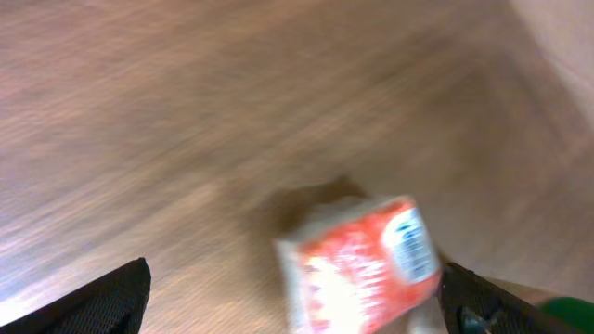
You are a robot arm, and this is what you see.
**Is the candy bag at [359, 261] located at the right of the gripper, in this picture? Write 1 for yes and 0 for no.**
1

**The candy bag — how far ahead of the fingertips along the approach axis, in centimeters? Roughly is fine.**
4

